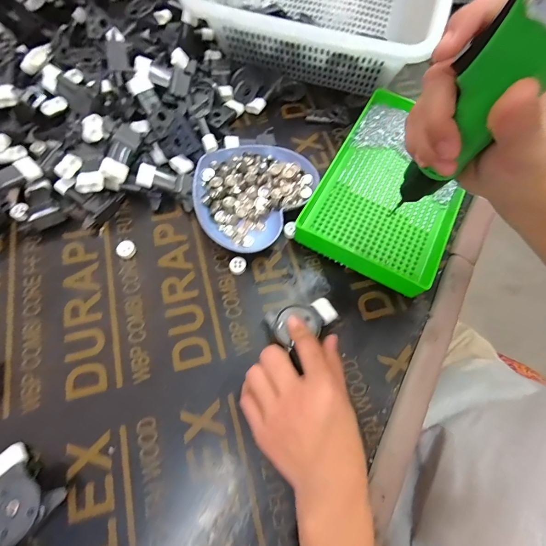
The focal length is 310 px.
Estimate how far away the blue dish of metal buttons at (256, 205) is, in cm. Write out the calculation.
Edge pixels: (192, 181), (319, 181)
Real size ≈ 14.8 cm
Size in the image = 319 - 192 = 127 px
Depth = focal length * real size / size in the image = 310 * 14.8 / 127 = 36.1 cm
